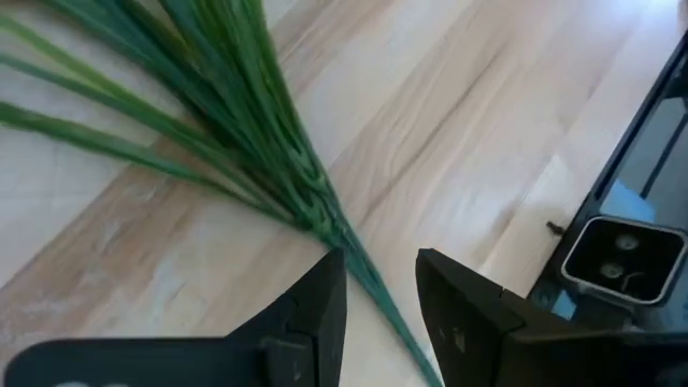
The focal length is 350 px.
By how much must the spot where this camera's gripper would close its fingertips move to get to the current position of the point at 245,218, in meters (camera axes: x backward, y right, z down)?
(-0.005, -0.043, -0.012)

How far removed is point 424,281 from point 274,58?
8.4 centimetres

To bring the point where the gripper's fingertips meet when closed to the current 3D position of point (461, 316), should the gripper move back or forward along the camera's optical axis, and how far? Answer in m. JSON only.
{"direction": "back", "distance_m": 0.036}

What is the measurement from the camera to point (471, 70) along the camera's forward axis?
160mm

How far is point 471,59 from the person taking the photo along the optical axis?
16.0cm

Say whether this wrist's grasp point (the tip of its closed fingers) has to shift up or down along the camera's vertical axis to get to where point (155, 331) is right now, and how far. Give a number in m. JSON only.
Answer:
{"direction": "down", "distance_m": 0.022}

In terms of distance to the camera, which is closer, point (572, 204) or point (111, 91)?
point (111, 91)

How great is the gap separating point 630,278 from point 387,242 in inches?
4.56

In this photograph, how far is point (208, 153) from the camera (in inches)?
4.21

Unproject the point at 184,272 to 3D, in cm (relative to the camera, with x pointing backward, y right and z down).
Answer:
(-10.7, -5.0, 2.3)

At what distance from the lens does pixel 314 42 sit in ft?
0.396

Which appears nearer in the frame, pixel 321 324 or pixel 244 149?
pixel 321 324

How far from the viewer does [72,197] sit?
9.1cm

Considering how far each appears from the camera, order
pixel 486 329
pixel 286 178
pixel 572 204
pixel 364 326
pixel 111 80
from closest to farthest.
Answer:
pixel 486 329 < pixel 111 80 < pixel 286 178 < pixel 364 326 < pixel 572 204

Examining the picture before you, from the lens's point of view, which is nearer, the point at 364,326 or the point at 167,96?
the point at 167,96

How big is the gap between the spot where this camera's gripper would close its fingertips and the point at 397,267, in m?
0.043

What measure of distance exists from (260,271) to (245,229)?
0.052ft

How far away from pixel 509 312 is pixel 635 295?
0.135m

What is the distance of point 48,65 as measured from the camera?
87 mm

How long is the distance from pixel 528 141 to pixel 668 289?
9.0 cm

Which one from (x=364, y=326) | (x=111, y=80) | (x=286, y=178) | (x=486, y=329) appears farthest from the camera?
(x=364, y=326)

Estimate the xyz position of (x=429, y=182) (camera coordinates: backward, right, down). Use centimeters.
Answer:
(-15.4, 3.7, -0.7)

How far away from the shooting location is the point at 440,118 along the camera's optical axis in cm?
15.3

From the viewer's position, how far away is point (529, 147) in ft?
0.617

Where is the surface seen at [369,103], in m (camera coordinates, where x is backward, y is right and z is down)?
(-0.134, 0.009, -0.036)

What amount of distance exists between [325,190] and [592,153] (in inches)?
7.53

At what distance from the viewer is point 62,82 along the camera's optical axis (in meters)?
0.088
